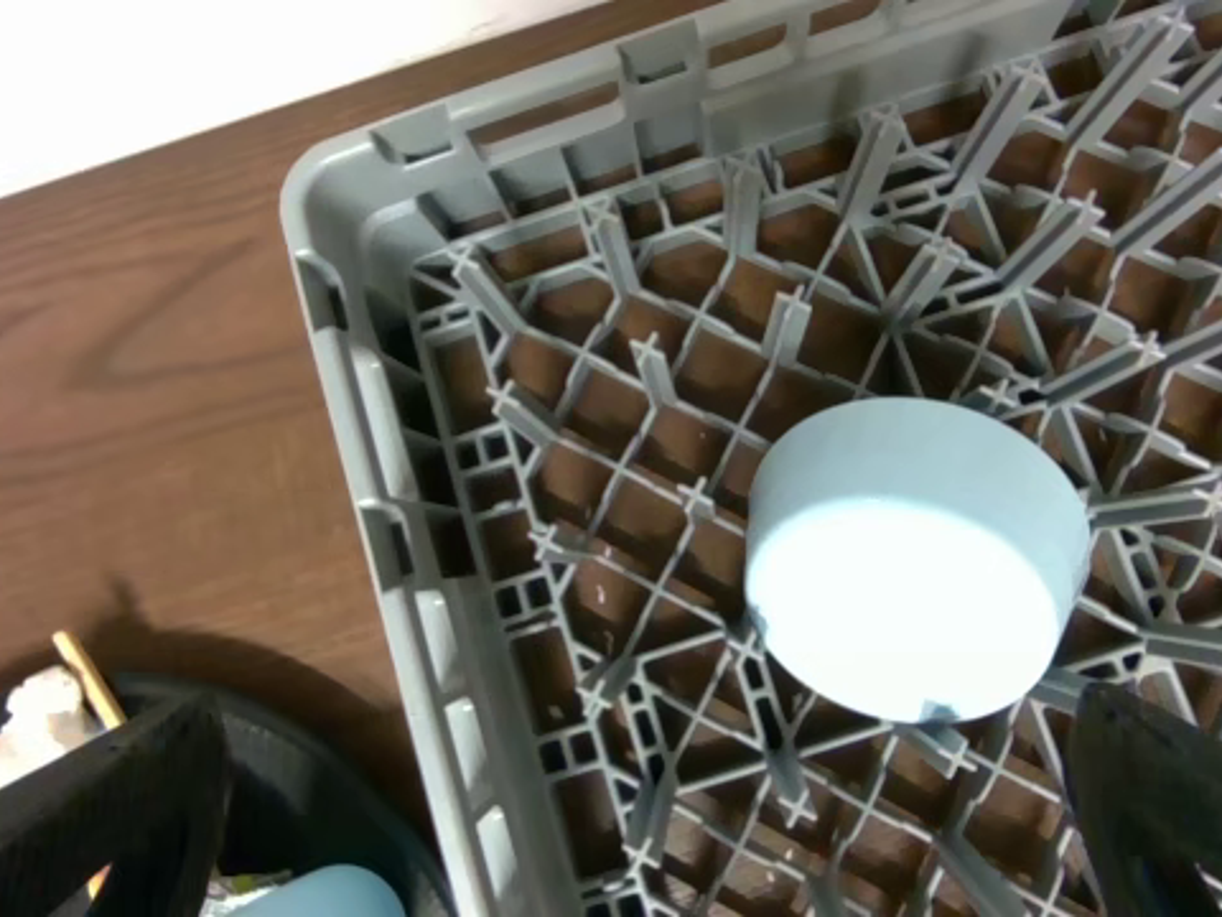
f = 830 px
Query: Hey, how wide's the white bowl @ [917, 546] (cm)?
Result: around 10 centimeters
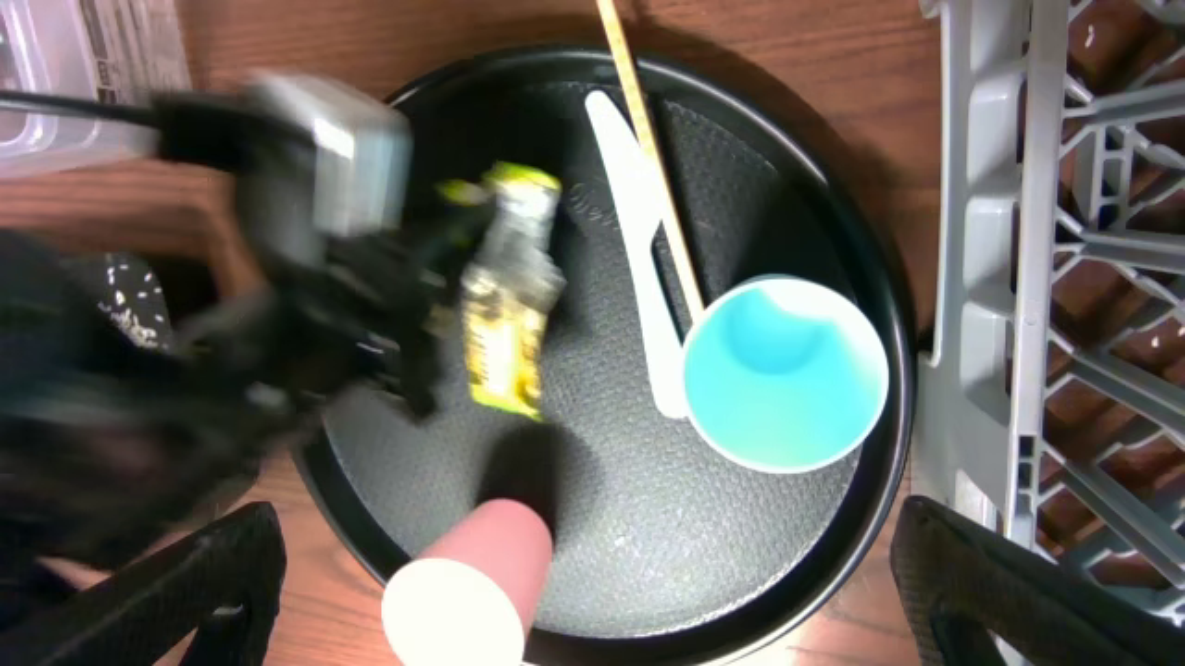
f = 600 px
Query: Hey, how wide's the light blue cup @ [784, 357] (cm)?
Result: around 8 centimeters
